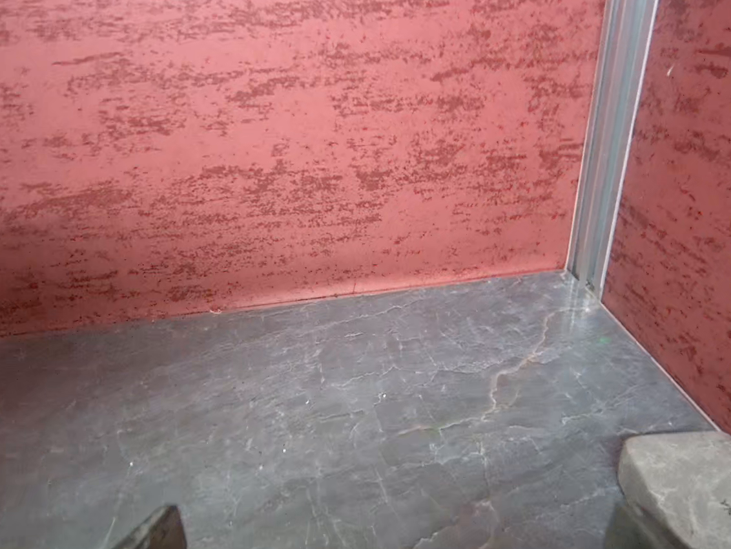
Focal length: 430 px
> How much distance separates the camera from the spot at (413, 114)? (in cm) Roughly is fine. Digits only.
43
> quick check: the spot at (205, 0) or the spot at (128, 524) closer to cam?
spot at (128, 524)
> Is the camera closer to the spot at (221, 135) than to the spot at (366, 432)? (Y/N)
N.
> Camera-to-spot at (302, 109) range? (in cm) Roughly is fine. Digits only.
42
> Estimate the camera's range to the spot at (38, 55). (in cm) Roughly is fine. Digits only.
39
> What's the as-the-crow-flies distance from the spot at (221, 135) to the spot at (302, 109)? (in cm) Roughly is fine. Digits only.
8
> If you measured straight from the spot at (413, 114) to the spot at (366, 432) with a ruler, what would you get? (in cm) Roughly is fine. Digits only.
28
